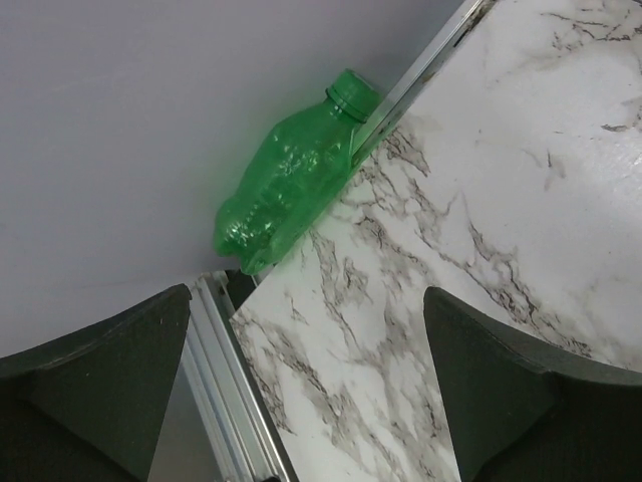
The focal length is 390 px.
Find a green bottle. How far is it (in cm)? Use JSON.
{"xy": [302, 166], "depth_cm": 24.9}
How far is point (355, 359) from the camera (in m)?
0.269
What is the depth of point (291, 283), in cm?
31.1
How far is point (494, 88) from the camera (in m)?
0.207
